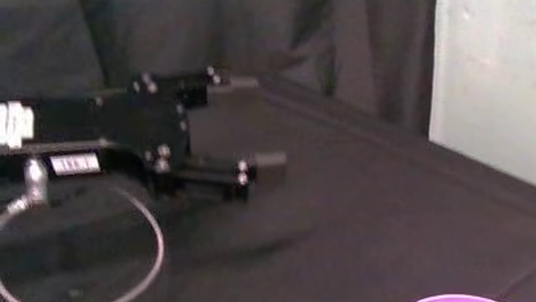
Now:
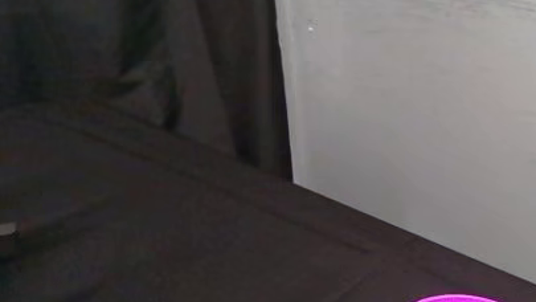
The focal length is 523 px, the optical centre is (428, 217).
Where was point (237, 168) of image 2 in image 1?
[415, 140]
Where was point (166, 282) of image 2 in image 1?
[377, 235]
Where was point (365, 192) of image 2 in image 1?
hidden
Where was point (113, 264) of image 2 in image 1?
[324, 214]
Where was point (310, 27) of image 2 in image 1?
[467, 15]
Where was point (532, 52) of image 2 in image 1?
out of view
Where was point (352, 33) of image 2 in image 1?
[511, 22]
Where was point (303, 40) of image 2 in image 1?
[457, 27]
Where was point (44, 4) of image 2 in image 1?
out of view
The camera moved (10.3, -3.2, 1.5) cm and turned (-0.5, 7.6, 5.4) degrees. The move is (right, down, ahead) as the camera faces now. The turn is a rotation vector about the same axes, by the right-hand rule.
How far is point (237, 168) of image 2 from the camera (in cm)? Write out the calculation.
Same point in image 1: (415, 140)
Lens distortion: small
With the camera's turn undone = (415, 140) rotated by (0.5, -7.6, -5.4) degrees = (337, 139)
Shift in x = 337 - 237 = 100 px
Pixels from centre = 337 - 428 = -91 px
Depth = (focal length · move right - pixels from centre · move ahead) / shift = (523 · 10.3 - (-91) · 1.5) / 100 = (5386.9 - (-136.5)) / 100 = 5523.4 / 100 = 55.2 cm
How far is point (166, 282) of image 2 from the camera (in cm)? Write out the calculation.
Same point in image 1: (377, 235)
Lens distortion: small
With the camera's turn undone = (377, 235) rotated by (0.5, -7.6, -5.4) degrees = (308, 239)
Shift in x = 308 - 166 = 142 px
Pixels from centre = 308 - 428 = -120 px
Depth = (focal length · move right - pixels from centre · move ahead) / shift = (523 · 10.3 - (-120) · 1.5) / 142 = (5386.9 - (-180)) / 142 = 5566.9 / 142 = 39.2 cm
